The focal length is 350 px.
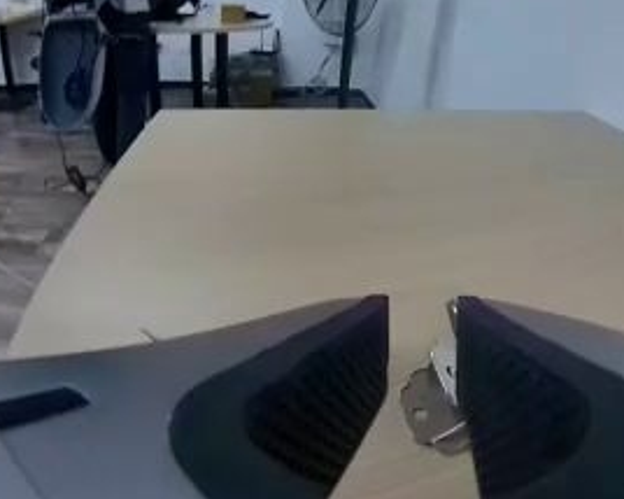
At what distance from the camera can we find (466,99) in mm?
1315

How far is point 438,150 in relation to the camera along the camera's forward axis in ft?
1.704

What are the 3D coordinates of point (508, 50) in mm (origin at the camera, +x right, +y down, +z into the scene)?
(685, -684, 972)

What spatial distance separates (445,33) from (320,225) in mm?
1534

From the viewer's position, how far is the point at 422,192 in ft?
1.402

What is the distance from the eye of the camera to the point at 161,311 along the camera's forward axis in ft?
0.981

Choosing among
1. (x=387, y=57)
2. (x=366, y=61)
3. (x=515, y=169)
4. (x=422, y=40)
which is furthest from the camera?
(x=366, y=61)

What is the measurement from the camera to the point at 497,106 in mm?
1121

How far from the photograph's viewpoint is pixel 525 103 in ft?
3.149

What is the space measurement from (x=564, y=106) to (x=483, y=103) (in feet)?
1.497

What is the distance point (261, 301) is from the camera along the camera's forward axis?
30.8 cm

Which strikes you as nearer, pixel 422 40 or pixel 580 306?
pixel 580 306

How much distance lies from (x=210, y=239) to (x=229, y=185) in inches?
3.97

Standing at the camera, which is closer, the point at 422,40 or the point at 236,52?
the point at 422,40

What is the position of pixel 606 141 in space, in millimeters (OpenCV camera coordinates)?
(621, -192, 556)

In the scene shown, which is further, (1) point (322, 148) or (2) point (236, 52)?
(2) point (236, 52)

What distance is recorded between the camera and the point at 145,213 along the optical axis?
1.298ft

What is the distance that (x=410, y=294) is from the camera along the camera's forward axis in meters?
0.304

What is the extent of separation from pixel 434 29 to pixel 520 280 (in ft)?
5.599

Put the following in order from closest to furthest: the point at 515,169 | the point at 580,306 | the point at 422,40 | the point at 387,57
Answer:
1. the point at 580,306
2. the point at 515,169
3. the point at 422,40
4. the point at 387,57

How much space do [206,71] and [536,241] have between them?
3.088 m

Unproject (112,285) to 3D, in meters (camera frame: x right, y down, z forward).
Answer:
(-0.171, 0.038, 0.316)

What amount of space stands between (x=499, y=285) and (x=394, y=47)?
90.10 inches
